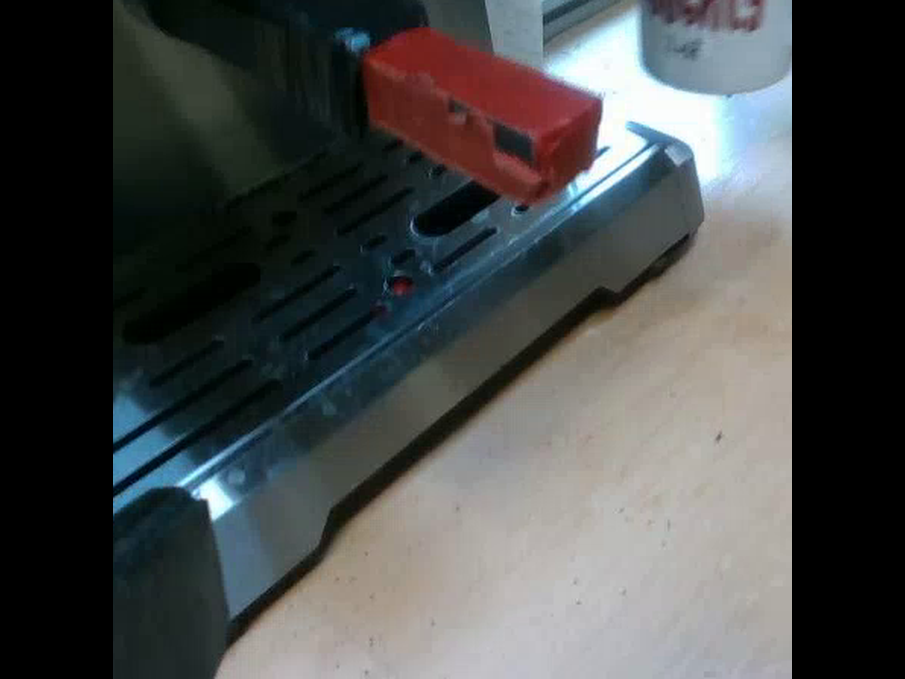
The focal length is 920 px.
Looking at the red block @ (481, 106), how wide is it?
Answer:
0.024 meters
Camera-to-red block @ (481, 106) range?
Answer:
0.167 meters
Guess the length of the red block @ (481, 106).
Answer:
0.050 meters
